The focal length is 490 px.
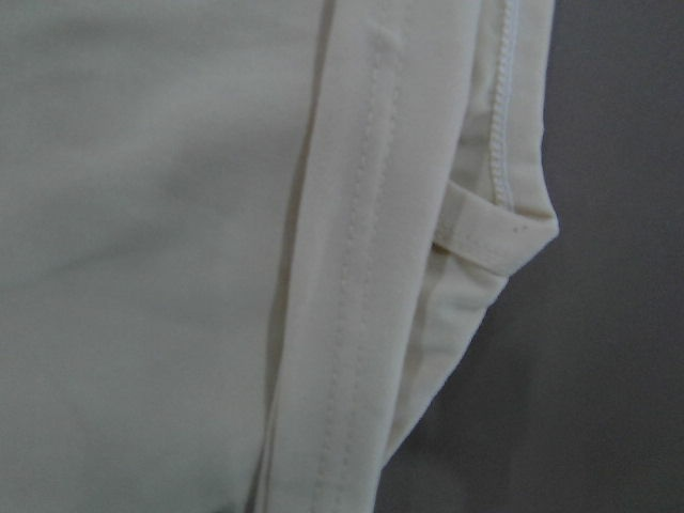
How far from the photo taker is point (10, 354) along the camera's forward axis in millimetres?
119

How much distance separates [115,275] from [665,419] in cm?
17.8

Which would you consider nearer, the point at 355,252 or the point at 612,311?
the point at 355,252

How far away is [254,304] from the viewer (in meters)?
0.13

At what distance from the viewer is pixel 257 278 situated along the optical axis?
0.13m

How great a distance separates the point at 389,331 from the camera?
0.14m

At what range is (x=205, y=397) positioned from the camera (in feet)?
0.42

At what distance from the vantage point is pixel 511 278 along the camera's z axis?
15.1 centimetres

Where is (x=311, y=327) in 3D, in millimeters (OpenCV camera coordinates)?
(-9, 19, 132)

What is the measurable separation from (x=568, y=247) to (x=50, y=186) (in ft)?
0.47

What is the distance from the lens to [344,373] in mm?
135

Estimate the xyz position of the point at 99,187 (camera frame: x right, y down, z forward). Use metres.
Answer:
(-0.057, -0.016, 0.115)

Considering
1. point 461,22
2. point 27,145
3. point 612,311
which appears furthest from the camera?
point 612,311

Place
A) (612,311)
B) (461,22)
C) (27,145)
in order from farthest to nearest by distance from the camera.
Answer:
(612,311), (461,22), (27,145)

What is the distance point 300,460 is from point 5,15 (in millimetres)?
127

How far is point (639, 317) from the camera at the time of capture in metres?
0.16

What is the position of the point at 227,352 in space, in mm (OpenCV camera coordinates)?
(-31, 26, 130)

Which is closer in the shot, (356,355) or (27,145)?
(27,145)

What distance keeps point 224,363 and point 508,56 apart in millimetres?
117

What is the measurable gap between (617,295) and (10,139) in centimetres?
17.5

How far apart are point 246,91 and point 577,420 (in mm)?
142

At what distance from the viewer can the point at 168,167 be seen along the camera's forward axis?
0.392ft
